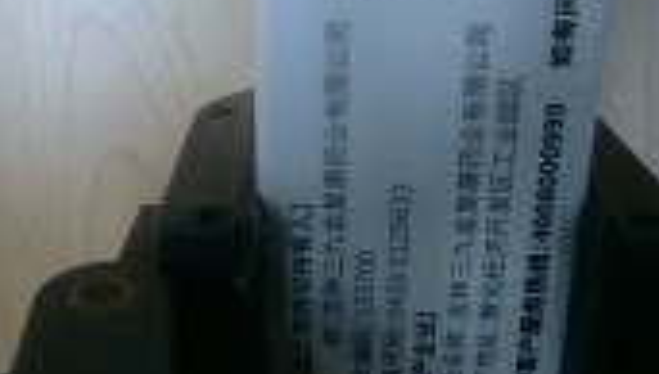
- what depth is pixel column 152, row 17 at
- 16.7 centimeters
- i need the depth for pixel column 63, row 167
- 18.2 centimeters
- Distance from camera to pixel column 583, row 55: does it exceed 4 centimeters?
- yes
- Is pixel column 649, row 82 set back farther from the camera than pixel column 333, row 318?
- yes
- Work out how far pixel column 217, row 129 is from the camera's viewpoint.
- 10.3 centimeters
- What's the z-distance of pixel column 314, row 302 from the camera?
- 8.5 centimeters
